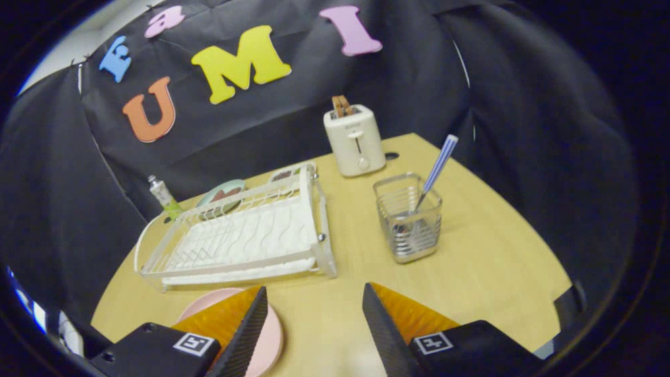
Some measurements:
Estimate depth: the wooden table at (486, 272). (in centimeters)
21.2 cm
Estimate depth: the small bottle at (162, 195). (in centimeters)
55.3 cm
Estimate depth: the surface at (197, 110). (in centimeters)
69.1 cm
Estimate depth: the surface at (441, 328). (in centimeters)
7.3 cm
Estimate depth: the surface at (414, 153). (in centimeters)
62.5 cm
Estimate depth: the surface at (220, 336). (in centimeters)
6.5 cm
